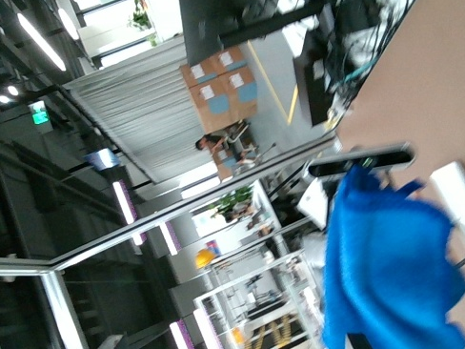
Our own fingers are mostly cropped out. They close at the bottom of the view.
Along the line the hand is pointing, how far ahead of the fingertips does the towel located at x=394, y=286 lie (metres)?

About 0.068 m along the axis.

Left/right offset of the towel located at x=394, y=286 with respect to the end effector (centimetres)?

Something like 9.5 cm to the right.

